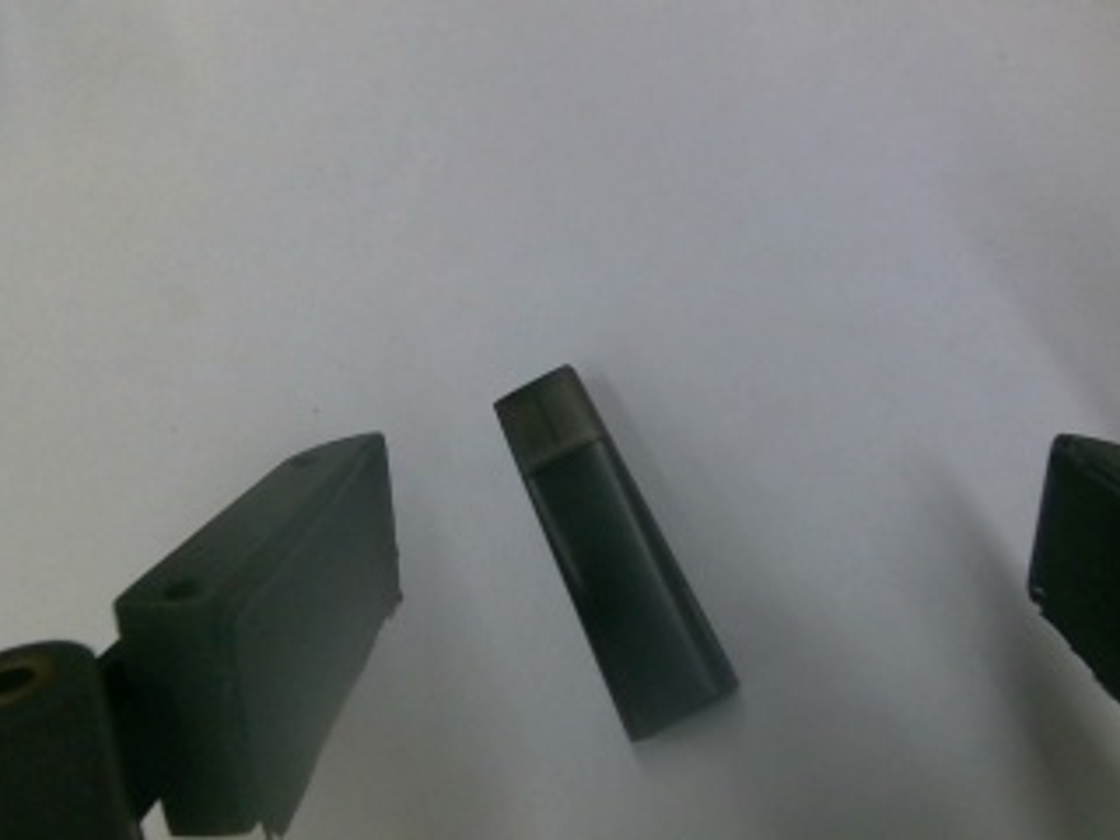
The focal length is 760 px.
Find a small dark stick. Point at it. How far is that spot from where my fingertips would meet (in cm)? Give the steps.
Where the fingertips would meet: at (702, 463), depth ≈ 11.2 cm
Small dark stick: at (614, 547), depth ≈ 12.1 cm
Ahead = object depth − fingertip depth = 12.1 − 11.2 = 0.9 cm
Right of the fingertips ≈ -1.3 cm
Down from the fingertips ≈ 1.4 cm
Distance = √(ahead² + right² + down²) = √(0.9² + (-1.3)² + 1.4²) = 2.1 cm
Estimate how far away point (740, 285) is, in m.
0.14
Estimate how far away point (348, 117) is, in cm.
17.1
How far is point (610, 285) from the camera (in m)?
0.14
